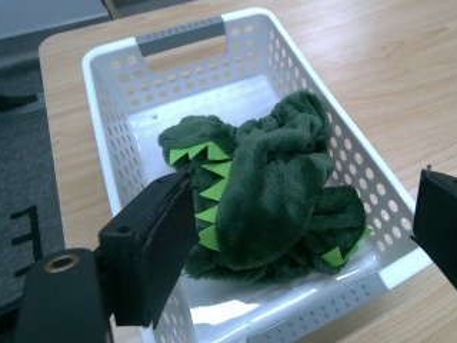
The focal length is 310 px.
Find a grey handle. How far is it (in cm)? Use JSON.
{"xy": [180, 37], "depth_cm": 27.8}
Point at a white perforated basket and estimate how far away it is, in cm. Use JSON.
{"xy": [113, 150], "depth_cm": 22.2}
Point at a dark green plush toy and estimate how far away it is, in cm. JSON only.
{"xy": [267, 196], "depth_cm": 16.8}
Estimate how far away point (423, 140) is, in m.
0.313
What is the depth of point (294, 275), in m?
0.223
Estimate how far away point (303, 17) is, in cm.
40.9
